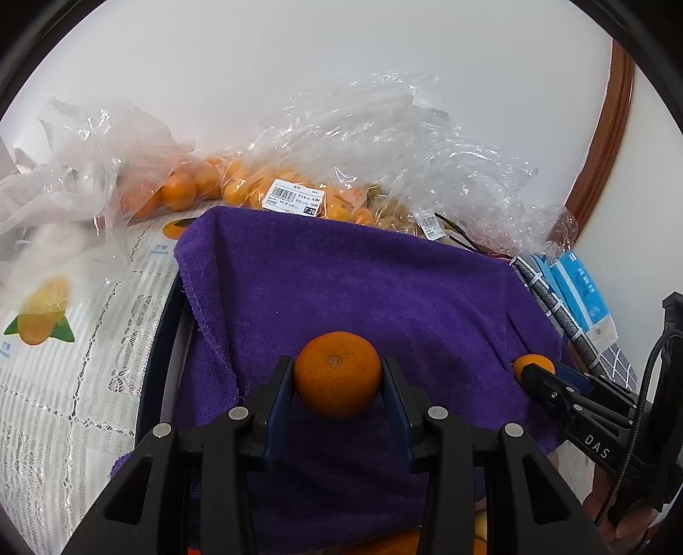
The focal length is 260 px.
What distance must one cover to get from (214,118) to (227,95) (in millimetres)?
34

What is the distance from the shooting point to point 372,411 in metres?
0.14

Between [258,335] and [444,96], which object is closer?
[258,335]

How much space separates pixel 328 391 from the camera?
0.10m

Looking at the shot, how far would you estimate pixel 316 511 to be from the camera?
0.09 m

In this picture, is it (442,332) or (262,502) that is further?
(442,332)

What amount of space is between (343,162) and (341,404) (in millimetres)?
276

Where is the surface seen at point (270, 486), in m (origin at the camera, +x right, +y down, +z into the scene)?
(-0.030, 0.086, 0.093)

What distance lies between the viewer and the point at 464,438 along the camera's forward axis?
0.06 metres

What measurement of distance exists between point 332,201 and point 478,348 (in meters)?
0.19

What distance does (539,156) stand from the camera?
34.7 centimetres

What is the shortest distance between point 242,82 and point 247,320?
0.29 m

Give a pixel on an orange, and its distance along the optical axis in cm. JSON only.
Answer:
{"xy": [337, 374], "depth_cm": 10.3}

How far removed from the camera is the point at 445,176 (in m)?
0.32

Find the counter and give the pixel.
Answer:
(64,384)

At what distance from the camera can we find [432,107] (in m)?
0.28

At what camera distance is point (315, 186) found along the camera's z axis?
0.26 meters

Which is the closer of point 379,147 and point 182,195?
point 182,195

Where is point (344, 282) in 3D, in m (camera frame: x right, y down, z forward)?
(0.006, -0.011, 0.208)

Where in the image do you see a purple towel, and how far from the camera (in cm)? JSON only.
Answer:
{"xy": [341, 278], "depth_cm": 21.1}
